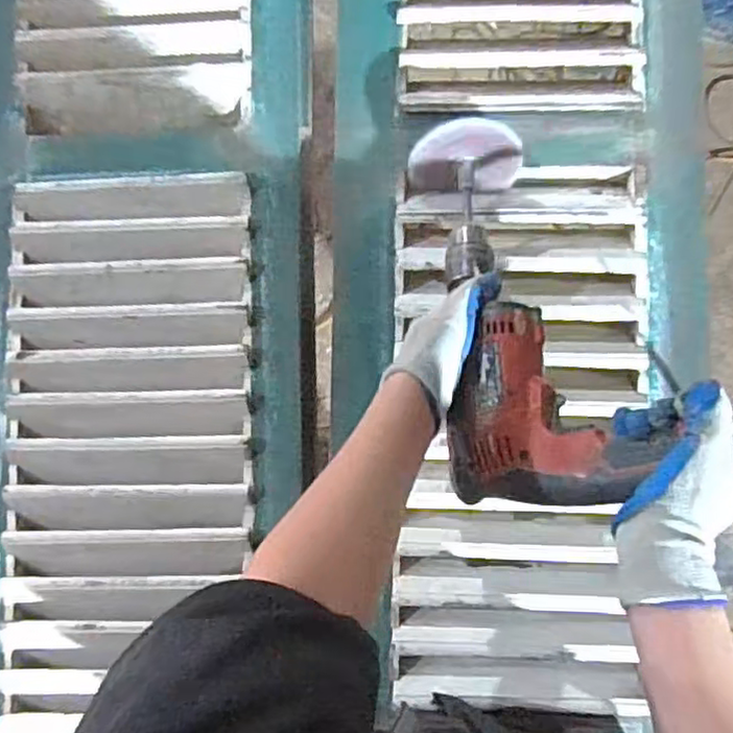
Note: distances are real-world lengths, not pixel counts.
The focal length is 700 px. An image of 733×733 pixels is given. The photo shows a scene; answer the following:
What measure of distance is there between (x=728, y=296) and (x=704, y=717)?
3.874ft

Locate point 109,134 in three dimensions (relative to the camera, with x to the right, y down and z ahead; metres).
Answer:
(-0.246, -0.220, 0.720)

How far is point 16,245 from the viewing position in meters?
0.689

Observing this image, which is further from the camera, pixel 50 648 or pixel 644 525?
pixel 50 648

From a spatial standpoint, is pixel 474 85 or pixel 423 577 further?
pixel 474 85

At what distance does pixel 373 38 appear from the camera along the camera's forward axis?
2.274 ft

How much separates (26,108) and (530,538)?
0.628m

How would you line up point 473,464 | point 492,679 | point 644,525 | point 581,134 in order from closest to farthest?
point 644,525, point 473,464, point 492,679, point 581,134

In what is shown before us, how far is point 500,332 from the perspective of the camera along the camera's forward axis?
0.516 meters

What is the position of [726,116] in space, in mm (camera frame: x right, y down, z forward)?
(721, -494, 1418)

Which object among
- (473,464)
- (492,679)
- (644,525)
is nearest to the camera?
(644,525)

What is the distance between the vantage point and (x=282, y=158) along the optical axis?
0.686 metres

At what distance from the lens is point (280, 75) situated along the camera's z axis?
70.6 centimetres

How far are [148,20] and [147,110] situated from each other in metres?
0.096

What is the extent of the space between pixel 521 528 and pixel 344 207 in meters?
0.337

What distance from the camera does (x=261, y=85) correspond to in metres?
0.701

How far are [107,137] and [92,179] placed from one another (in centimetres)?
4.6

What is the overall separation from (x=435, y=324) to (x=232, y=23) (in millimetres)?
412

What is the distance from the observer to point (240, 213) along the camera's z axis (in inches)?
26.46

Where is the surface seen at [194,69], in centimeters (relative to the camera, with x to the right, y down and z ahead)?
(-16.0, -27.6, 70.6)

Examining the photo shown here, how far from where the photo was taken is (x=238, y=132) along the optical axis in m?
0.702

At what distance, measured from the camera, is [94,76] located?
28.40 inches

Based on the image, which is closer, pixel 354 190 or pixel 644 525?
pixel 644 525
